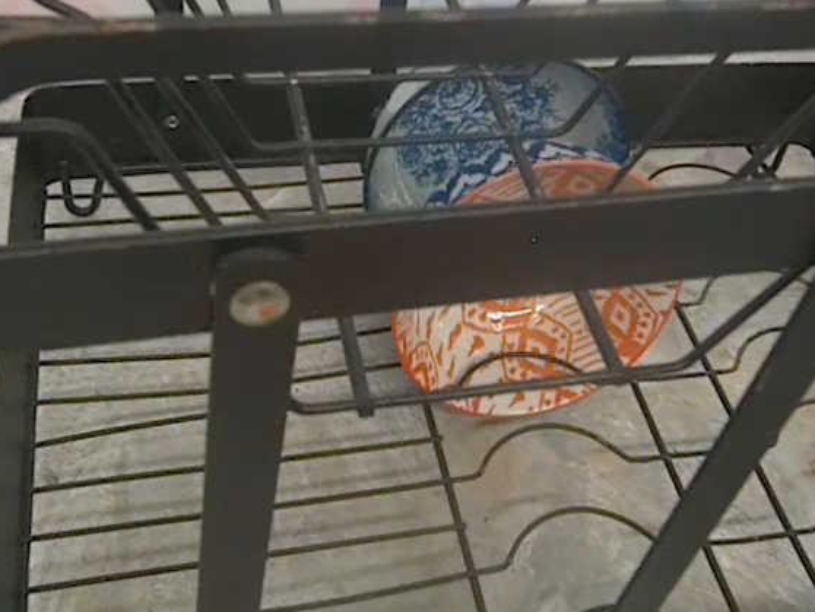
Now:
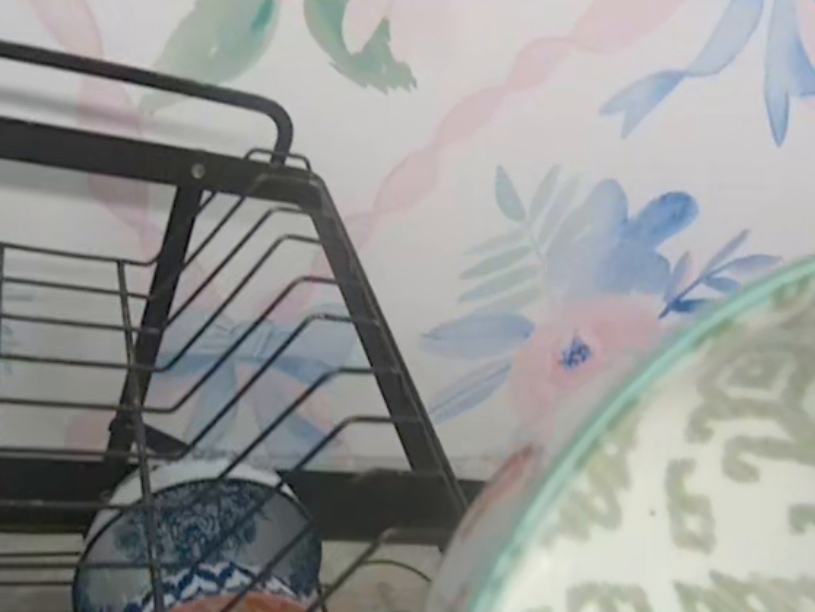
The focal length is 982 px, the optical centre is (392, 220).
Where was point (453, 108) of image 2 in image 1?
out of view
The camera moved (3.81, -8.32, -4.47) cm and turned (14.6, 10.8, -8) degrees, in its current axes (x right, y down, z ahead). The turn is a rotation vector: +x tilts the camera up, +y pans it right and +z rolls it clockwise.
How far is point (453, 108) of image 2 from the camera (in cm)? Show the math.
Match in image 1: out of view, so can't triangulate
Estimated depth ≈ 59.1 cm
